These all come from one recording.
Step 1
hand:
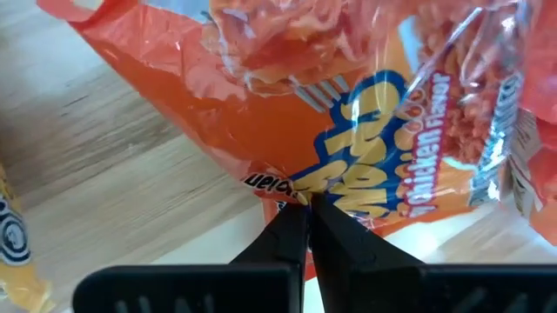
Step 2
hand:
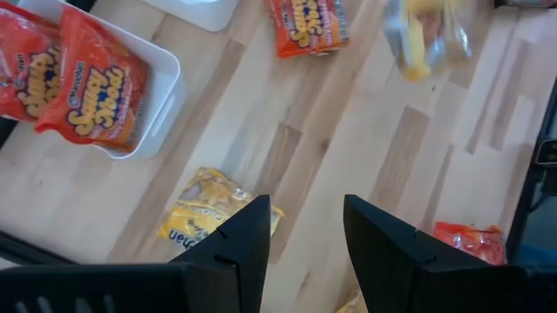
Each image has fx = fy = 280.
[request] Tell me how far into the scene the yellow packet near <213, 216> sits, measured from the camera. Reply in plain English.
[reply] Somewhere near 35.9 centimeters.
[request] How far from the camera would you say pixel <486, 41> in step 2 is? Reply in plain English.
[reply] Close to 47.9 centimeters.
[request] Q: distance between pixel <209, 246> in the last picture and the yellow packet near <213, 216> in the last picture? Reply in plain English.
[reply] About 30.5 centimeters, straight-line.
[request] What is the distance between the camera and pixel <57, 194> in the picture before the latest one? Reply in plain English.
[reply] Pixel <57, 194> in the picture before the latest one sits about 10.3 centimeters away.
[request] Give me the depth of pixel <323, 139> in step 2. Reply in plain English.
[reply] Looks like 42.5 centimeters.
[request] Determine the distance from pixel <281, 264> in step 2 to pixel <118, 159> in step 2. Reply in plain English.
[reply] About 26.9 centimeters.
